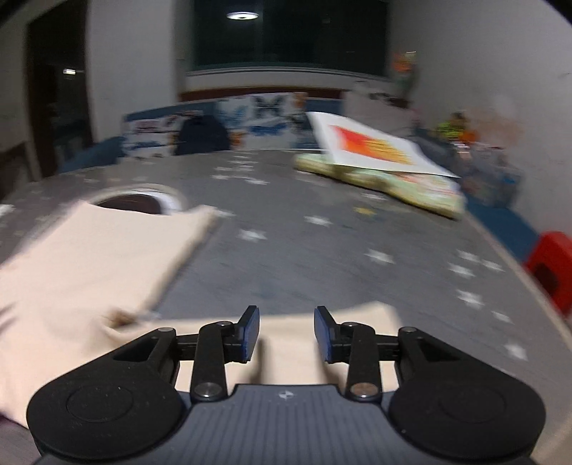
**Question:** I'm trying to tell which is farther from the camera, the spot at pixel 378,321 or the spot at pixel 92,133.
**Answer:** spot at pixel 92,133

**Question:** depth of the spot at pixel 208,112
[inches]
**Answer:** 64

**Question:** Say the depth of the spot at pixel 196,67. [inches]
**Answer:** 84

